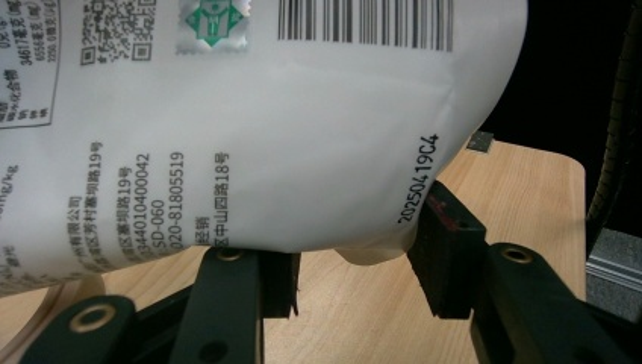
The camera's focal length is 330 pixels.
**How far does point (18,169) lie from the point of view of this shot? Use centimetres. Roughly is fine.**
6

**What's the depth to point (432,298)? Use centimetres. Roughly is fine.**
8

**Depth estimate for point (174,88), please. Use centimetres. Roughly is fine.**
6

**how far is point (432,298) from point (159,25) in real life
Use centimetres. Roughly is fine.**
8

**Please determine how far apart point (18,169) and point (158,334) are. Use centimetres. Roughly is fine.**
4

**What is the Euclidean distance between point (174,88) and point (302,216)? Use centimetres. Roughly is fine.**
3

